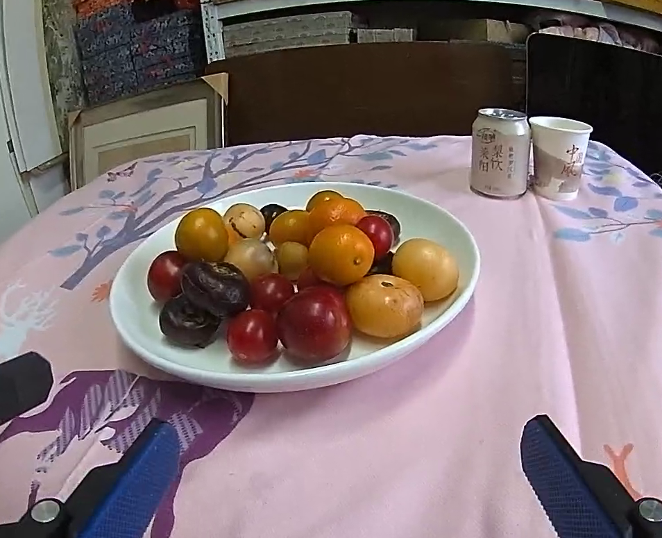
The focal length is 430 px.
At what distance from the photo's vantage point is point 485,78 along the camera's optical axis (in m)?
1.050

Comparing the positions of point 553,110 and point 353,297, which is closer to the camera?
point 353,297

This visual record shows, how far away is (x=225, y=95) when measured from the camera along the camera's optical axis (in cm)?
119.0

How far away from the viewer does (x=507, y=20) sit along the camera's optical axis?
1068mm

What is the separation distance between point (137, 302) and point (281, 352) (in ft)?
0.379

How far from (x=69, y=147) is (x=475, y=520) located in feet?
5.657

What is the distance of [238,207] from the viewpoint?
13.68 inches

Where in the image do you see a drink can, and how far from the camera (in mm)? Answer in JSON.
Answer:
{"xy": [501, 152], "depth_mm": 408}

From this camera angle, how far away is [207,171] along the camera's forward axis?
0.584 m

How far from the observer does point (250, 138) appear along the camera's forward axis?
1.244 metres

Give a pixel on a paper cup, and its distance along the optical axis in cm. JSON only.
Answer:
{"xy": [560, 157], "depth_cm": 39.8}

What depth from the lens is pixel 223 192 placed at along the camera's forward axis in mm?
508

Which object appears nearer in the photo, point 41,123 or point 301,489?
point 301,489

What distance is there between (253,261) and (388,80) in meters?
1.009

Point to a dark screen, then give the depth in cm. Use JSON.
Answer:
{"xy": [660, 132], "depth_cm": 87.6}

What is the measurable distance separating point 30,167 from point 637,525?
66.05 inches

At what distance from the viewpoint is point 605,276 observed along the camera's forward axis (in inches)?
11.02

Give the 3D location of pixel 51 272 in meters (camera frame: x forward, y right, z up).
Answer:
(0.383, -0.296, 0.002)

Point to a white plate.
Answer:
(446, 237)

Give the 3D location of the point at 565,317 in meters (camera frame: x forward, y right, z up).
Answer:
(0.253, 0.156, -0.030)

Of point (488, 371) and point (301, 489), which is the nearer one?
point (301, 489)
